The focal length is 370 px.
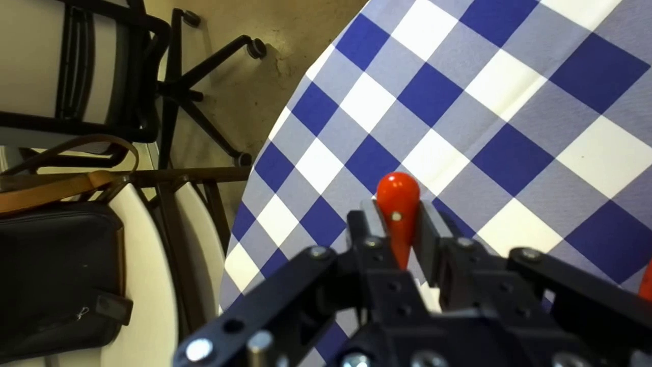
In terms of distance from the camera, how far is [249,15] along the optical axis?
141.5cm

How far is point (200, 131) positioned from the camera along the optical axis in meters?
1.581

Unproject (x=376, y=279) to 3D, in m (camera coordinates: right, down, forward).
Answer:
(0.014, 0.026, 0.100)

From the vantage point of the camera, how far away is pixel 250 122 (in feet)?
4.702

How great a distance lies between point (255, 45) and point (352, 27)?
3.470ft

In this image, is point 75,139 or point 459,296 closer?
point 459,296

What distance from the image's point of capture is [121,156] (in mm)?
1088

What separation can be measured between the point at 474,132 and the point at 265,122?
1156mm

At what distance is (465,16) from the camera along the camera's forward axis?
1.016ft

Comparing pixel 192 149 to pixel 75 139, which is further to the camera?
pixel 192 149

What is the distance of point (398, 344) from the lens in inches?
2.99

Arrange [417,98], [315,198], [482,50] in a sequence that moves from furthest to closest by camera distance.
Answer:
[315,198], [417,98], [482,50]

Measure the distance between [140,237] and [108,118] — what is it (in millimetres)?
407

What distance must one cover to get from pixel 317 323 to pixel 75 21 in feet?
3.484

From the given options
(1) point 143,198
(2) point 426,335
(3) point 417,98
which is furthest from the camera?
(1) point 143,198

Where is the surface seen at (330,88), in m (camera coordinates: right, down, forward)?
(0.005, -0.097, 0.380)

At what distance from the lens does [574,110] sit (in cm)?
27.0

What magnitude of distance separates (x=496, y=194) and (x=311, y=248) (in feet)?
0.749

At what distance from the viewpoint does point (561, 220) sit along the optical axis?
0.903 ft

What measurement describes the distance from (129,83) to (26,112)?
0.241 meters

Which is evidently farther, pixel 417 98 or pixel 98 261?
pixel 98 261

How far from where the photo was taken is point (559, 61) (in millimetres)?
275

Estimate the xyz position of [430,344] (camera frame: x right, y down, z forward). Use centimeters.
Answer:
(2.1, 3.3, 7.5)
